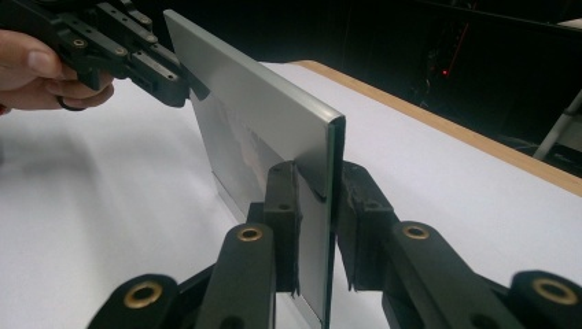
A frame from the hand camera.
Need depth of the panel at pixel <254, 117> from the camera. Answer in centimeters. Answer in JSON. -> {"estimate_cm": 12.0}
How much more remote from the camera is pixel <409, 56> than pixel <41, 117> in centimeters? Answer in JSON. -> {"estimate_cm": 121.2}
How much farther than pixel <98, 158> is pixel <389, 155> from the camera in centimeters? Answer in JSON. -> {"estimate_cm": 6.0}
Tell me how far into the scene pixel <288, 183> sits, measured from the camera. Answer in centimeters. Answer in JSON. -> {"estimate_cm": 8.5}
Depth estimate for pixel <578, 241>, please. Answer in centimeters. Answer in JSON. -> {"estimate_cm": 27.1}
